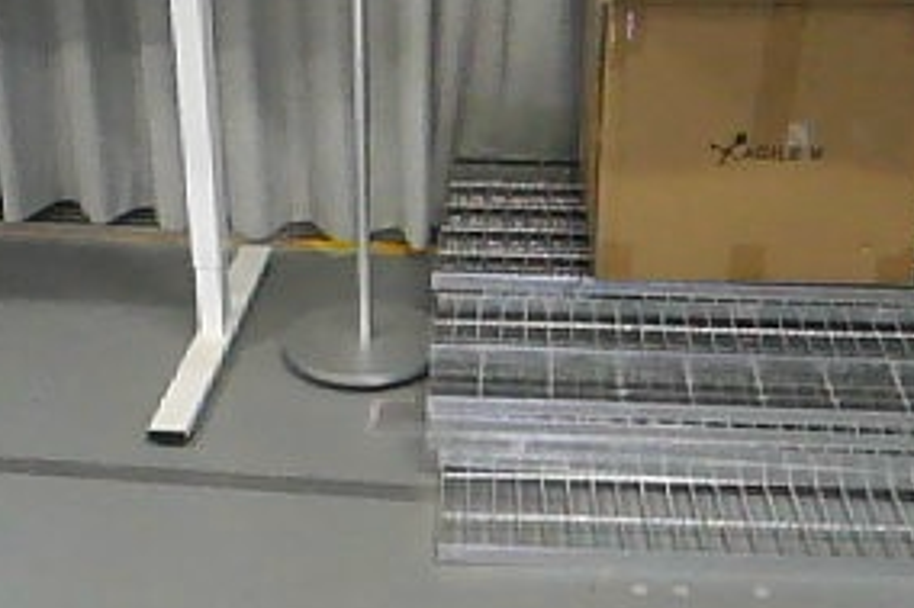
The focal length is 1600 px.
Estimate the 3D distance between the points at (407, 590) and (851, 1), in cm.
103.6
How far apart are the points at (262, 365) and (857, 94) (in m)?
1.057
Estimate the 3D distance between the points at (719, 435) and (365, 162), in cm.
88.8
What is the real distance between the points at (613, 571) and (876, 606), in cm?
35.4
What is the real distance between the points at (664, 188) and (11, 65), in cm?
133.6
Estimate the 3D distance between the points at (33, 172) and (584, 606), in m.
1.559
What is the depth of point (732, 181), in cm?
238.5
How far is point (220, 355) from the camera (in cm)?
267.2
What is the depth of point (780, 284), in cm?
244.8
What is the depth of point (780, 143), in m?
2.349
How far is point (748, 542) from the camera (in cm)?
222.8
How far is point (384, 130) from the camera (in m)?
2.979
